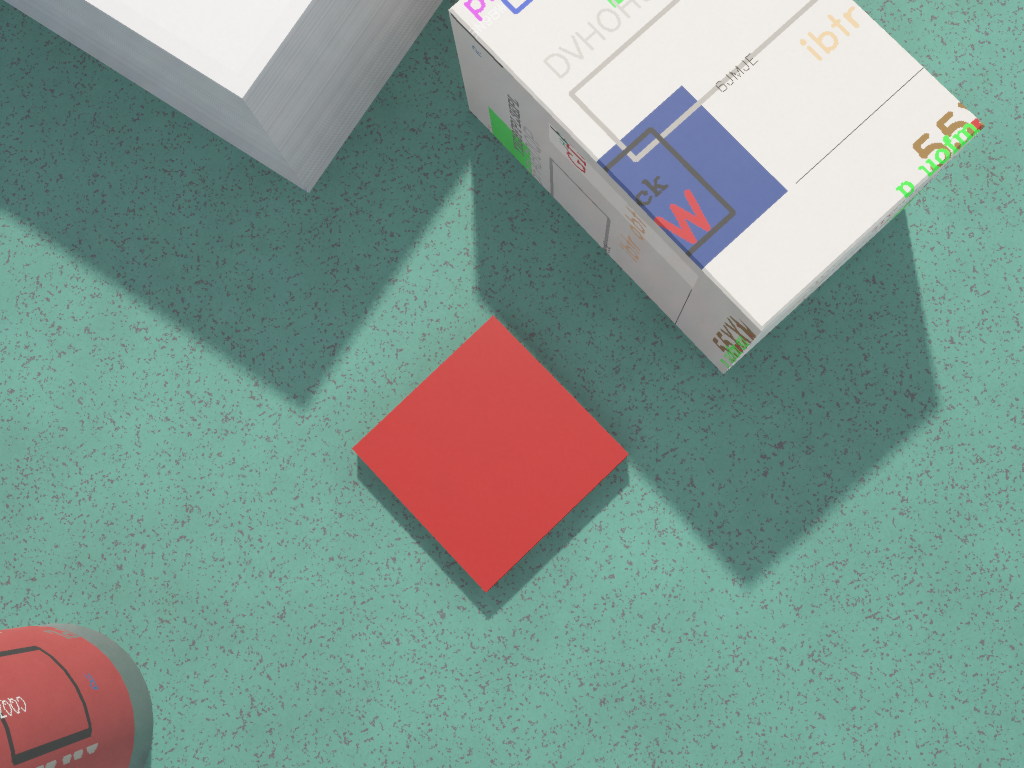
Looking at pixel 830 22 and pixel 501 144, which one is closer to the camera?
pixel 830 22

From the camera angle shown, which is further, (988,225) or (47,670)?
(988,225)

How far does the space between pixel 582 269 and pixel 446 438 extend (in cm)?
6.9

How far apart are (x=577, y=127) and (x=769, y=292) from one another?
0.212ft

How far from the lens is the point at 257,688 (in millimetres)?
334

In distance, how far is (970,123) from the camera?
0.920ft

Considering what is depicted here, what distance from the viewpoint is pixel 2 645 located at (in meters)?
0.282

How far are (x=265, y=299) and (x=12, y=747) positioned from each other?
0.502 feet

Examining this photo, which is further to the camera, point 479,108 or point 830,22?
point 479,108

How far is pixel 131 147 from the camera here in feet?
1.188

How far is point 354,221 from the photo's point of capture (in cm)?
35.5

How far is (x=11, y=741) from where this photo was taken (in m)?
0.251

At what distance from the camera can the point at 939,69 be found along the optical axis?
35.3 centimetres

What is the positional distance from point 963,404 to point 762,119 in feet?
0.384

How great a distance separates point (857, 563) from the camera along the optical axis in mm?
331

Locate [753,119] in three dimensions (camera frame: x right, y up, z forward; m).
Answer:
(0.062, 0.068, 0.283)

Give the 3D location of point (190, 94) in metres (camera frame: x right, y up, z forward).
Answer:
(-0.093, 0.084, 0.323)

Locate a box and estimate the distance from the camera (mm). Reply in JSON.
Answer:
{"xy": [713, 140], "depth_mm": 283}
